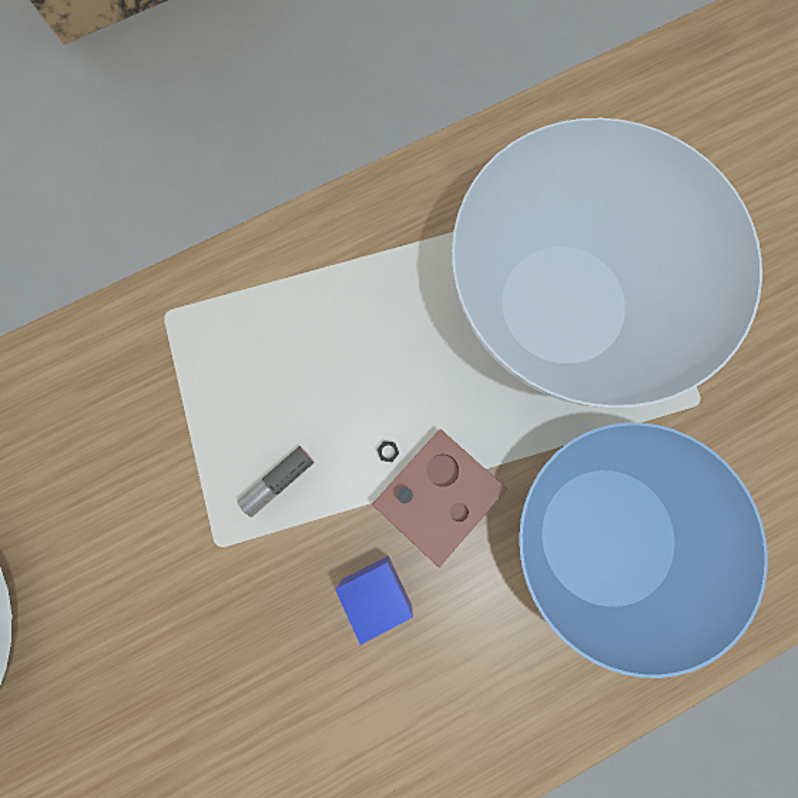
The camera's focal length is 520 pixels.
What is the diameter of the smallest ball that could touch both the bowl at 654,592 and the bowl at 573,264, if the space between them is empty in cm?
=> 1.4 cm
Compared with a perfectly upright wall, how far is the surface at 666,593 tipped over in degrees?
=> 34°
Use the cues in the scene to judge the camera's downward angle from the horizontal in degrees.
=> 80°
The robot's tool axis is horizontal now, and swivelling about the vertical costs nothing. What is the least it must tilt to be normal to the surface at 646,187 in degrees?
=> 27°
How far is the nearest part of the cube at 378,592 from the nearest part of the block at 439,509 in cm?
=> 2.1 cm
